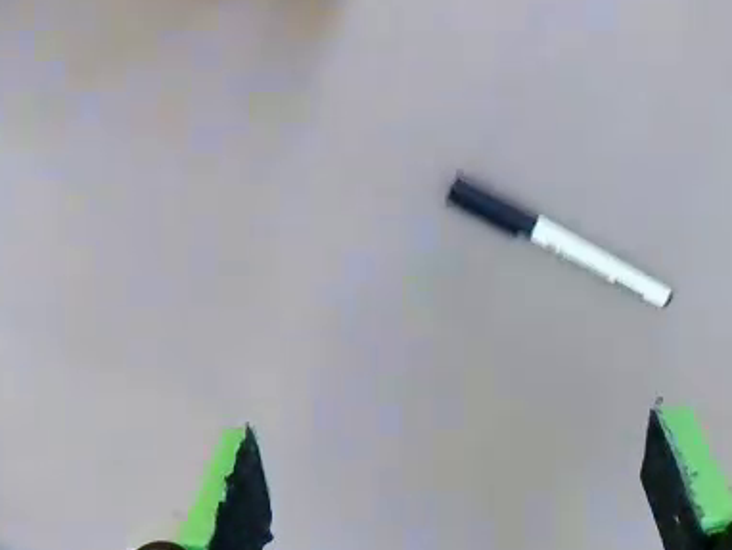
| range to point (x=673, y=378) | 14.6 inches. |
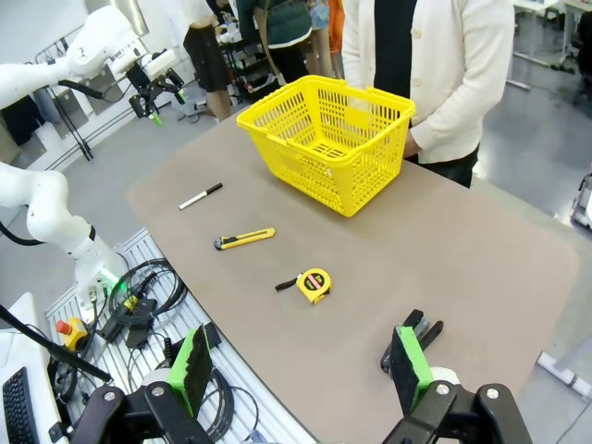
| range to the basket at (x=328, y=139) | 36.1 inches. |
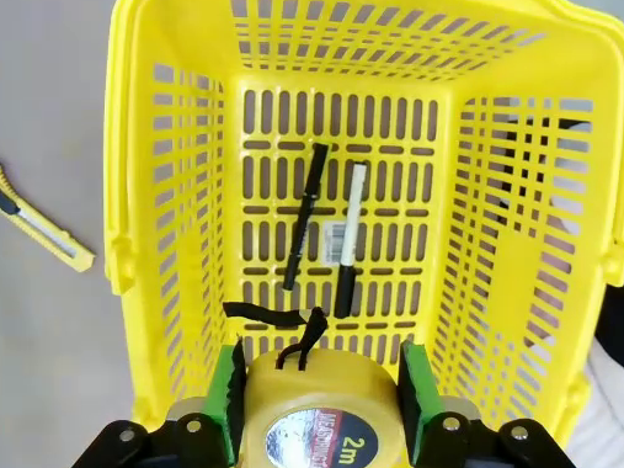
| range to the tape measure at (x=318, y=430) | 4.7 inches. |
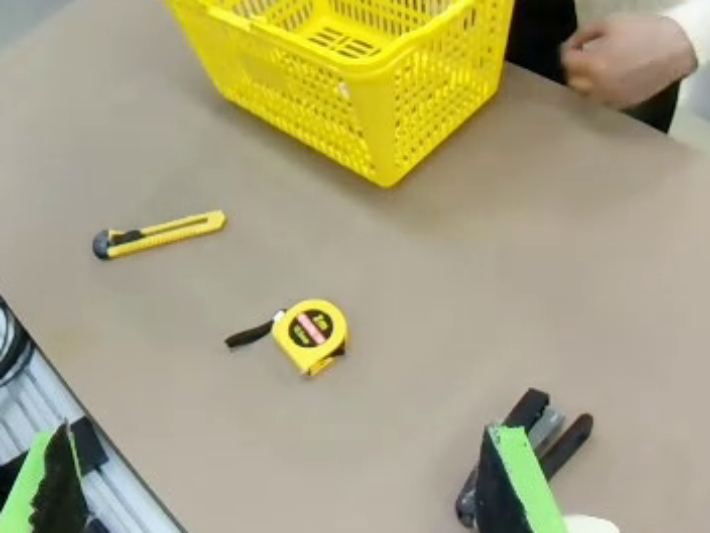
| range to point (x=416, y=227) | 27.4 inches. |
